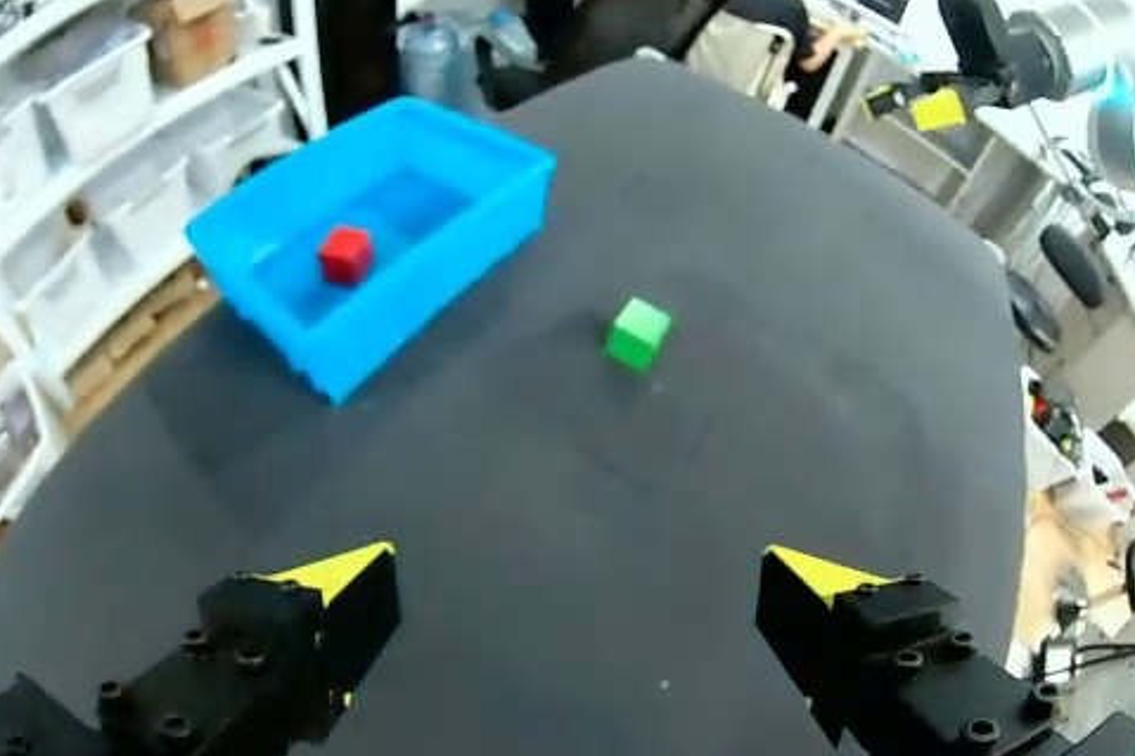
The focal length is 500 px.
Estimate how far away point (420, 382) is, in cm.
30.2
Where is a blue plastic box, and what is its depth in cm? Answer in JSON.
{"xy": [449, 190], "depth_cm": 41.0}
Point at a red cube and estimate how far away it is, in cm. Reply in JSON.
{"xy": [349, 245], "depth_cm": 31.8}
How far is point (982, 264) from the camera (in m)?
0.553
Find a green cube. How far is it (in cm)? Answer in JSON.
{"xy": [638, 332], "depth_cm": 31.7}
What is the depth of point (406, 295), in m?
0.288
